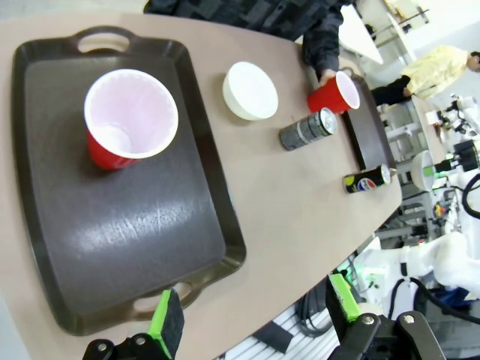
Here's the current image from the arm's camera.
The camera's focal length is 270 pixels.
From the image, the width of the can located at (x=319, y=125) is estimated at five centimetres.
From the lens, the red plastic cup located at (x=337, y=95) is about fifty-nine centimetres away.
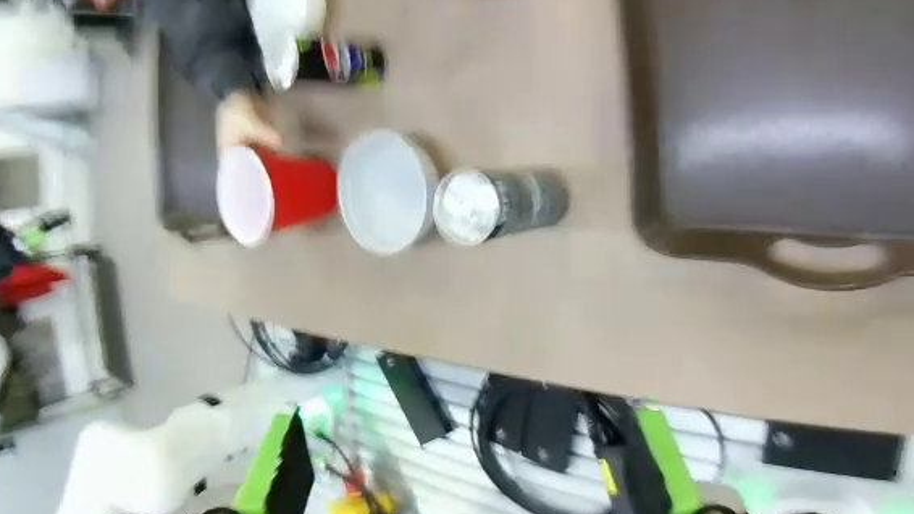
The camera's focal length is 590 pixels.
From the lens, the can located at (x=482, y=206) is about thirty-nine centimetres away.
